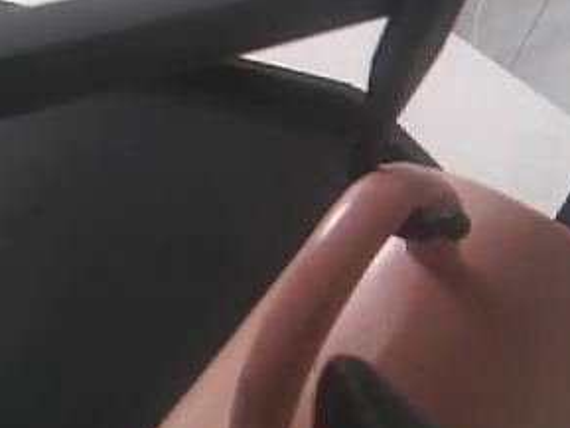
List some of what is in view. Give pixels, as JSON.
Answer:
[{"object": "mug", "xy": [490, 320]}]

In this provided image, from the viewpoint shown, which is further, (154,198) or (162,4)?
(154,198)

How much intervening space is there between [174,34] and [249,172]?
202mm

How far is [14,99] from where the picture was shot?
0.113m

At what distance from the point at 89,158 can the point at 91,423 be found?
0.316 feet

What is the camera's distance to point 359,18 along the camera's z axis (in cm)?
14.3

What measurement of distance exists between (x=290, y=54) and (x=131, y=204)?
0.359 m

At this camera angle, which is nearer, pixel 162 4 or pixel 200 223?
pixel 162 4

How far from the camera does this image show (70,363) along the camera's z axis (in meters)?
0.259

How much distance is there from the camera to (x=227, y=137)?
1.091 ft

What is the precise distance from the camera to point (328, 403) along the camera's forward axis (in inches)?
4.33

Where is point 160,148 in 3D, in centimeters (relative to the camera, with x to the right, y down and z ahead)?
(-4.1, -2.2, 32.1)

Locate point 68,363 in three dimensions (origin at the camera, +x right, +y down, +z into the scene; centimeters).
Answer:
(-5.8, 4.0, 25.9)

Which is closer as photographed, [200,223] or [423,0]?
[423,0]

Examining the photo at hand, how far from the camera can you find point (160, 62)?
123mm

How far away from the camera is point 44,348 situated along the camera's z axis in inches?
10.25

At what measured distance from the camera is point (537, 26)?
2.507 feet
